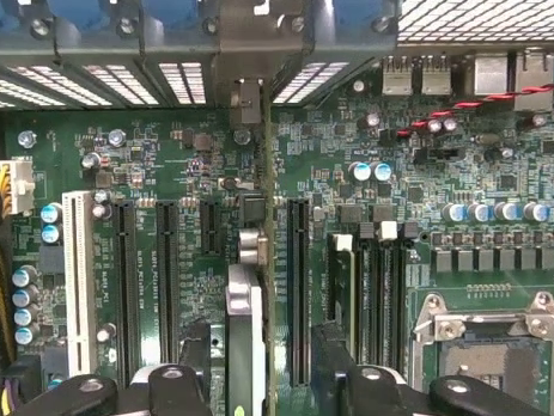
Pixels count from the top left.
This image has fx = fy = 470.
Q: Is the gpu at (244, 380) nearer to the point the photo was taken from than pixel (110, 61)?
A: No
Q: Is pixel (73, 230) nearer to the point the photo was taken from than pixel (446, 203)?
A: Yes
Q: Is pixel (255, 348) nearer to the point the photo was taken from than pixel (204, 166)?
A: Yes
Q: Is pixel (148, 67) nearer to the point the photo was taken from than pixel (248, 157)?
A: Yes
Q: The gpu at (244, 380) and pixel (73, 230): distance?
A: 4.1 in
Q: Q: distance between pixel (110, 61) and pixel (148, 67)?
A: 0.5 in
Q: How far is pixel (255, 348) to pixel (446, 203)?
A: 5.1 in
